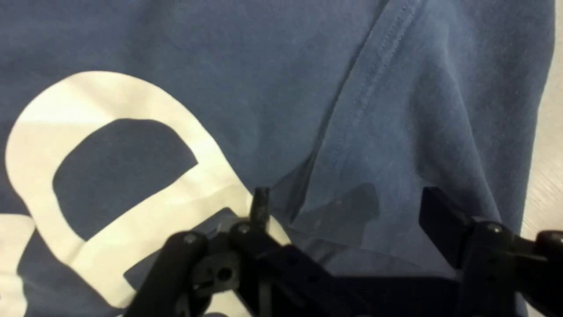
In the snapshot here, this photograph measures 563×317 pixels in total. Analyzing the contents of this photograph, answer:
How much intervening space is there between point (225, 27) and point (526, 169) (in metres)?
0.193

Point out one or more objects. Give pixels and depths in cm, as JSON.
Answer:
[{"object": "shirt", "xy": [395, 131], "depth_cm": 18.7}]

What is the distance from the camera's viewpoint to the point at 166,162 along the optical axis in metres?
0.184

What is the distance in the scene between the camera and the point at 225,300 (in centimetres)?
20.1

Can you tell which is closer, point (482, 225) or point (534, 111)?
point (482, 225)

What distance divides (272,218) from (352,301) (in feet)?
0.387

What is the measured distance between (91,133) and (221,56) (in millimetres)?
83

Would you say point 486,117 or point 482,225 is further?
point 486,117

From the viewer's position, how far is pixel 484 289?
0.263 ft

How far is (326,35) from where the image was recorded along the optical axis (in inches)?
7.23

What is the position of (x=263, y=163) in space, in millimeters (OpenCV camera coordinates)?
(-11, 2, 189)

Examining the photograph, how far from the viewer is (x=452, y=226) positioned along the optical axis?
131mm

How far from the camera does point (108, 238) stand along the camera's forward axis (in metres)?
0.187

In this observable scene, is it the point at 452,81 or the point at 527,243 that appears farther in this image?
the point at 452,81

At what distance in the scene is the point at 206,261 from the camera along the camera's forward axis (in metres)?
0.109

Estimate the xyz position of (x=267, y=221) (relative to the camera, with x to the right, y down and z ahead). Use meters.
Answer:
(-0.006, 0.026, 0.133)

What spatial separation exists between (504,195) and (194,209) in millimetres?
186

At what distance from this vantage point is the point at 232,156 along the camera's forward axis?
0.613ft
